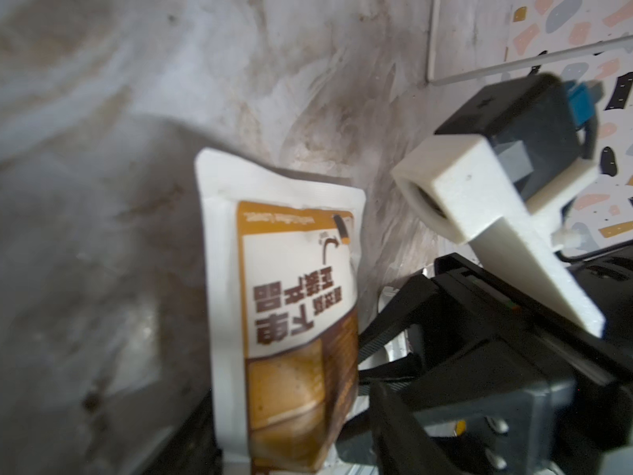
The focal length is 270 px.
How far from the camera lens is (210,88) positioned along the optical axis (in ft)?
0.254

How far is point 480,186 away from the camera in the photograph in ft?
0.284

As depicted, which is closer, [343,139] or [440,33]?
[343,139]

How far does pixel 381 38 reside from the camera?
15.4cm

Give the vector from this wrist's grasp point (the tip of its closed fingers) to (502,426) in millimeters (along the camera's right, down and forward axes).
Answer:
(76, 14, 10)

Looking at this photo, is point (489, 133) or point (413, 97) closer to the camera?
point (489, 133)

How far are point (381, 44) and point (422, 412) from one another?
0.172m

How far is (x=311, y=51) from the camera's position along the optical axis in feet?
0.361

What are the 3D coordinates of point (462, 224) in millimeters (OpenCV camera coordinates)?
(46, -4, 88)

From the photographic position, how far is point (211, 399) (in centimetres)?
8.1

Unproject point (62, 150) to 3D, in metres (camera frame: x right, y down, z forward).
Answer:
(-0.053, -0.017, 0.053)

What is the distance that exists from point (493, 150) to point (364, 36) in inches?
3.55

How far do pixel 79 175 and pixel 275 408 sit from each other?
79 millimetres

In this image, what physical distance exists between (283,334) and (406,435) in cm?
4.2

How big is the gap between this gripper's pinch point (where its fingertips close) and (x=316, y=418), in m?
0.009

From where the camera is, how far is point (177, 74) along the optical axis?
69 mm

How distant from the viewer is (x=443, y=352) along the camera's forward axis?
0.158m

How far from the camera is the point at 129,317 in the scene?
0.067 meters

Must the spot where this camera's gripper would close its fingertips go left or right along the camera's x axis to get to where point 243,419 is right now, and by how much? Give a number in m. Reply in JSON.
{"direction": "left", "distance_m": 0.017}

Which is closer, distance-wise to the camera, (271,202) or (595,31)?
(271,202)

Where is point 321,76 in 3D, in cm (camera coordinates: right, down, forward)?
(0.1, -6.4, 11.7)

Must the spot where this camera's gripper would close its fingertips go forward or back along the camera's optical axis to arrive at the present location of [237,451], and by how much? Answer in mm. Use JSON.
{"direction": "back", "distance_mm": 17}

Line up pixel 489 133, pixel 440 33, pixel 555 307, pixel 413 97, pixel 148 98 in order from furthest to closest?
pixel 440 33 > pixel 413 97 > pixel 555 307 > pixel 489 133 > pixel 148 98

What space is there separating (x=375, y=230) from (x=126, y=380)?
0.148 metres

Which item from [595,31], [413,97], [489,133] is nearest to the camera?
[489,133]

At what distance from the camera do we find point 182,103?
71 mm

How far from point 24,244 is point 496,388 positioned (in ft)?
0.476
